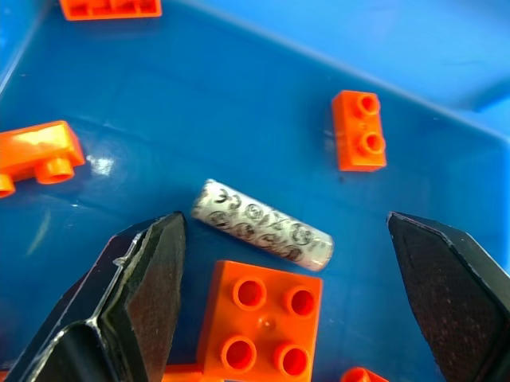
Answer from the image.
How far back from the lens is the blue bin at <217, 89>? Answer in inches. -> Approximately 4.9 in.
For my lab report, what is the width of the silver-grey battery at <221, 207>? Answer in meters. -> 0.014 m wide.
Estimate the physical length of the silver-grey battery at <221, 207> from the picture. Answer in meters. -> My estimate is 0.050 m.
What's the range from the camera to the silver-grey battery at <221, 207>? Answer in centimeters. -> Maybe 10.1 cm.
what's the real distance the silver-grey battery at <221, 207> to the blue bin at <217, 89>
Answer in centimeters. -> Roughly 5.1 cm.
